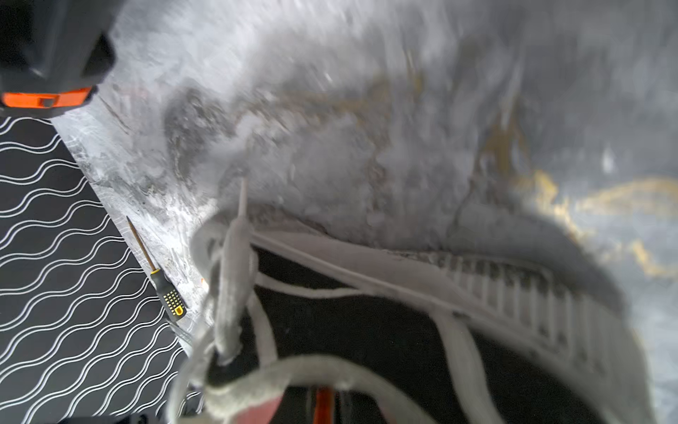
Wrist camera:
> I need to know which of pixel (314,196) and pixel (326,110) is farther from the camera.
pixel (314,196)
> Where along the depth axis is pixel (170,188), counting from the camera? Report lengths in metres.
0.244m
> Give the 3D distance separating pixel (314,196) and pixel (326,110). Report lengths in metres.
0.048m
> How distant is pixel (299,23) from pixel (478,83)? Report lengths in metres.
0.076m
